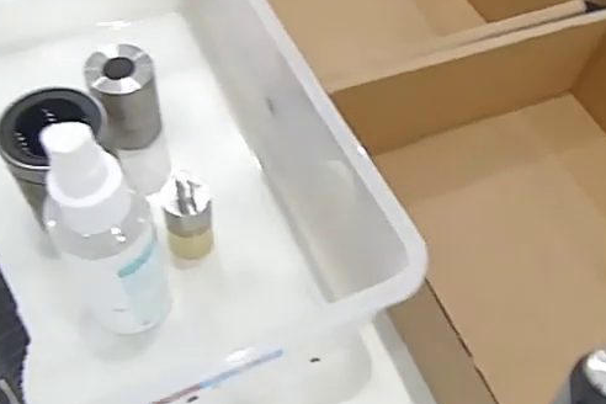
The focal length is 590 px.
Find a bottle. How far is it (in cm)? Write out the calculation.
Location: (102, 240)
Edge pixels: (54, 247), (151, 207)
Span in pixels = √((151 - 54)² + (247 - 207)²) = 105 px
Physical span ≈ 3.9 cm
Distance = focal length × physical span / span in pixels = 590 × 3.9 / 105 = 21.9 cm
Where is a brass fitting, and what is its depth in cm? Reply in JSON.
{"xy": [186, 218], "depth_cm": 29.0}
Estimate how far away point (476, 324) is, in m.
0.315
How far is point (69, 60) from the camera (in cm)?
39.1
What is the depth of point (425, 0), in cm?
45.4
